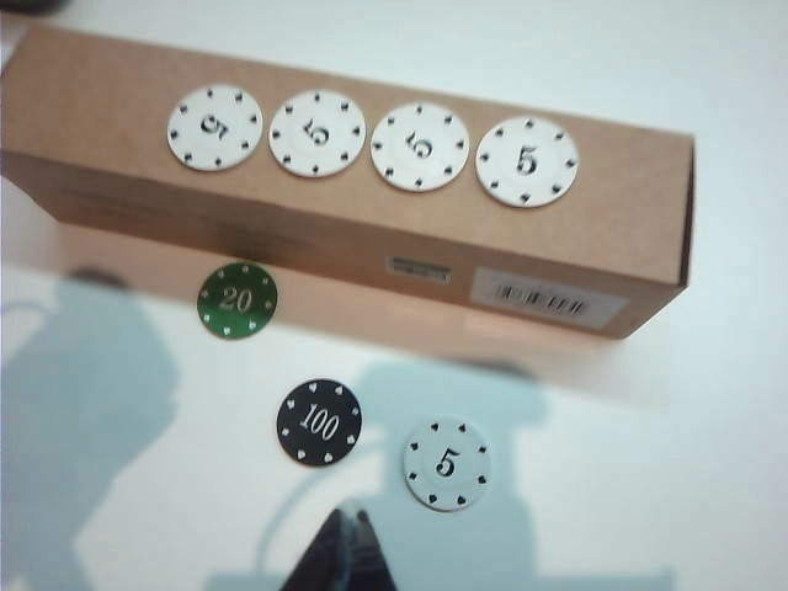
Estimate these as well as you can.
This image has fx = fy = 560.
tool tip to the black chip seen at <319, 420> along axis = 0.123 m
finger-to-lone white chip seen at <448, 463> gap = 0.157 m
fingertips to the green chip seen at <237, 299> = 0.194 m
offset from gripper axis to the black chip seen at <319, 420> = left 0.031 m / down 0.100 m
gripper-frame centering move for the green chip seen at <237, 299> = left 0.075 m / down 0.064 m
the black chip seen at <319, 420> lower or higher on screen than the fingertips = higher
